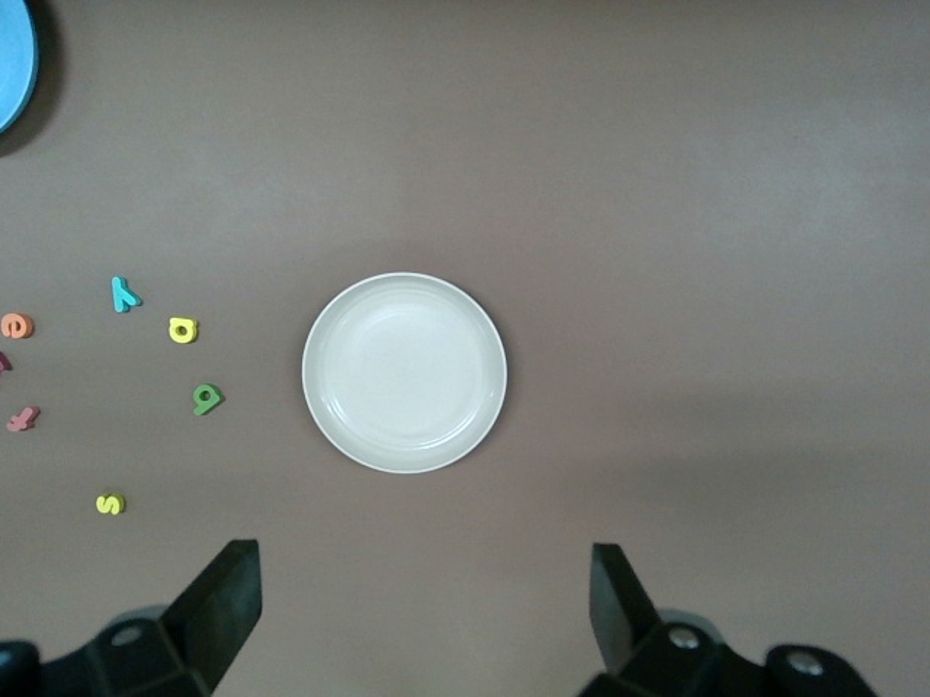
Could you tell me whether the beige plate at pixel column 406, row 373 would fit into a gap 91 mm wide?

no

